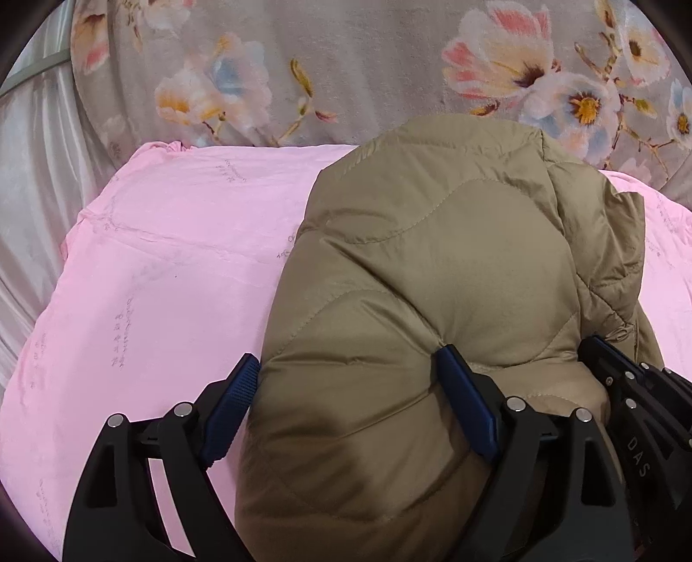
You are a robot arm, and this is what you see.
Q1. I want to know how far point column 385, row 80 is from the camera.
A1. About 306 mm.

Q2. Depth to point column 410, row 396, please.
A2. About 93 mm.

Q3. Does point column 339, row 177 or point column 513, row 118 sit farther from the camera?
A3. Point column 513, row 118.

